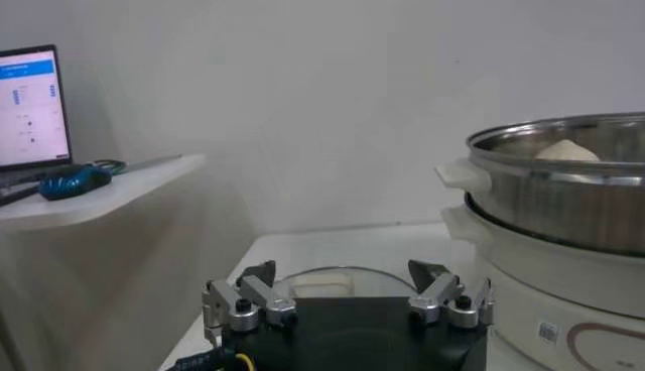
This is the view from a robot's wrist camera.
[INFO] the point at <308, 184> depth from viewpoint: 73.5 centimetres.
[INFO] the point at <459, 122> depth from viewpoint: 66.1 centimetres.
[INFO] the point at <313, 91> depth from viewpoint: 67.6 centimetres.
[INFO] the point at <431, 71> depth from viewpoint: 63.9 centimetres.
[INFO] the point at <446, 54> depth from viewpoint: 62.7 centimetres.
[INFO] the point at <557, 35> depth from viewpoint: 59.7 centimetres.
